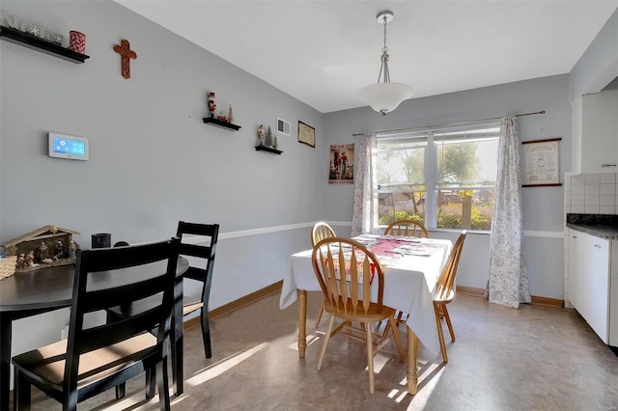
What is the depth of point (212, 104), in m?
2.744
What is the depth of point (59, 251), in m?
1.640
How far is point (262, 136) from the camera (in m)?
3.395
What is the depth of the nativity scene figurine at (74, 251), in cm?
165.6
